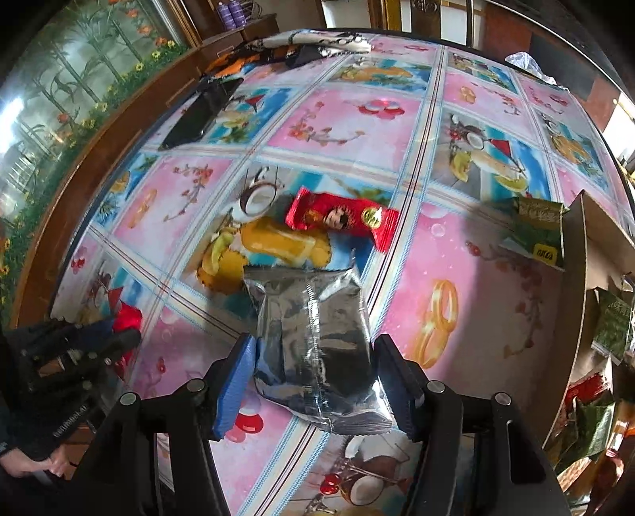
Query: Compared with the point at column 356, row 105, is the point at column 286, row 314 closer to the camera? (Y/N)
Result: Y
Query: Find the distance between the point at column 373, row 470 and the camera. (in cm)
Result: 10.3
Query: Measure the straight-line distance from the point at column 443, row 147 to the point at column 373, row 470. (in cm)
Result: 24.7
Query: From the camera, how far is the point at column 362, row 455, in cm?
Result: 10.8
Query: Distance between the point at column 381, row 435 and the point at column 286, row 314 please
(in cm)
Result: 8.8
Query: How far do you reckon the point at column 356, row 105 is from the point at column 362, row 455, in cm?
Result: 29.8
